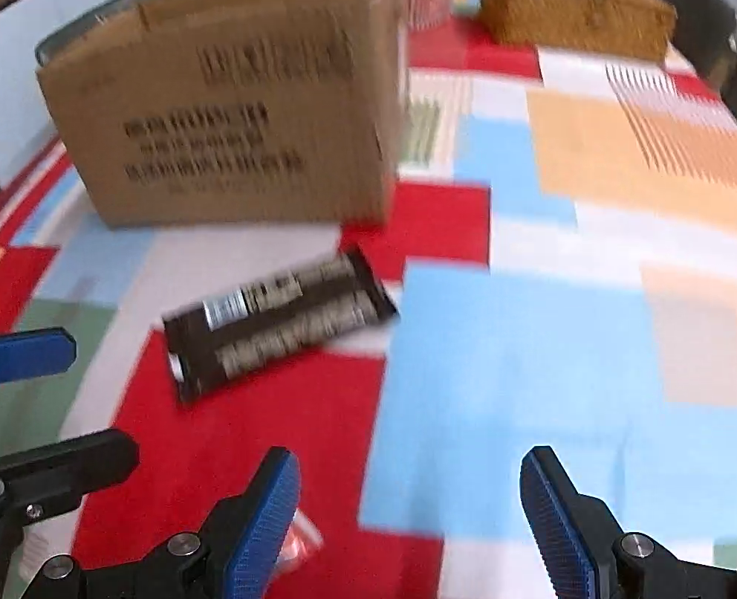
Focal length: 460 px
- the point at (588, 331) depth from viewpoint: 0.23 metres.
- the point at (442, 101)–the point at (552, 25) distance: 0.24 metres.
- estimated depth of the point at (589, 581): 0.06 metres.
